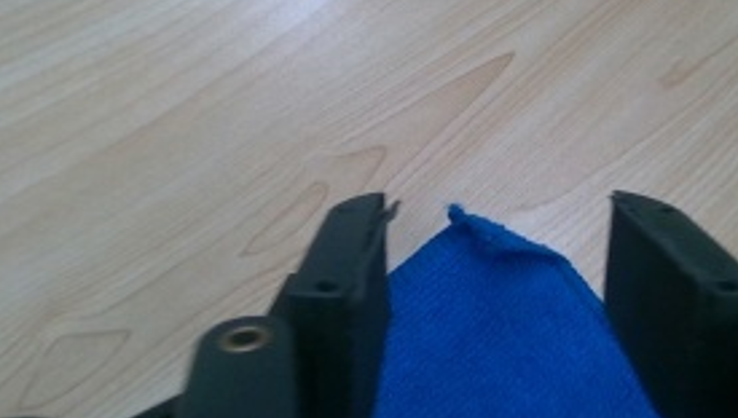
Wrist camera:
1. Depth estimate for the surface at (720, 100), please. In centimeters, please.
Somewhere near 22.1 cm.
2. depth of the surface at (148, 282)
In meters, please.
0.183 m or so.
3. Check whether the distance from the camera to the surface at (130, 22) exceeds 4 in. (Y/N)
Y.
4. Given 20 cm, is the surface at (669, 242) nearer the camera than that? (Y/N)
Y.
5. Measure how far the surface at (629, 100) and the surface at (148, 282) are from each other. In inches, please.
I get 7.3 in.
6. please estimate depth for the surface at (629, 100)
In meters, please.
I'd estimate 0.221 m.
